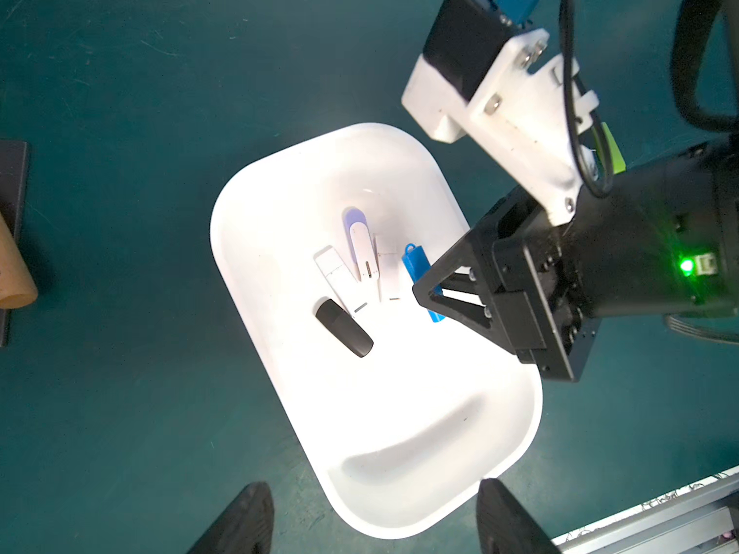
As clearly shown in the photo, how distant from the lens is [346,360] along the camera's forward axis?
266 mm

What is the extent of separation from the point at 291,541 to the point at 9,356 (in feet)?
0.764

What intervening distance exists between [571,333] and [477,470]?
0.131 metres

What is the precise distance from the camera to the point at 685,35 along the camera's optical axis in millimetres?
90

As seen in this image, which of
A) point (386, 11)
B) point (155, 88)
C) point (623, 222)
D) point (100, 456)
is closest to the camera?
point (623, 222)

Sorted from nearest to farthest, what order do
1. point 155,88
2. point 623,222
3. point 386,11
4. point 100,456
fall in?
point 623,222 < point 100,456 < point 155,88 < point 386,11

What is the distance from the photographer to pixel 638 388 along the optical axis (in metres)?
0.313

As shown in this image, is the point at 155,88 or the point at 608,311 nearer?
the point at 608,311

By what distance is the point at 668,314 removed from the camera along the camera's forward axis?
0.116 m

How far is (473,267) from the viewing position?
0.152m

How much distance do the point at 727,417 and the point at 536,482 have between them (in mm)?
232

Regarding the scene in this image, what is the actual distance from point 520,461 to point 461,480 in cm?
10.0

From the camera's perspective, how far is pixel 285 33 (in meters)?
0.305

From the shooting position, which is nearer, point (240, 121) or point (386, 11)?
point (240, 121)

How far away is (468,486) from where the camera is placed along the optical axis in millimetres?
208

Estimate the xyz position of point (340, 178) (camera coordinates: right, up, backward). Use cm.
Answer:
(-2.3, 7.6, -27.6)

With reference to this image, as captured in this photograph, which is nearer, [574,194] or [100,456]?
[574,194]

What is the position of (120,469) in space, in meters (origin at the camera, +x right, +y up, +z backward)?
(-0.175, -0.127, -0.231)

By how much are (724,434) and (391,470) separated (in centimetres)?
35.6

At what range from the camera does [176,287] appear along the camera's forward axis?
0.839 ft

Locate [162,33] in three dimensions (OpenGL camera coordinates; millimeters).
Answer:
(-172, 190, -285)

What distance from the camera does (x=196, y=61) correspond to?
0.941 ft

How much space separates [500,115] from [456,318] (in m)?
0.098
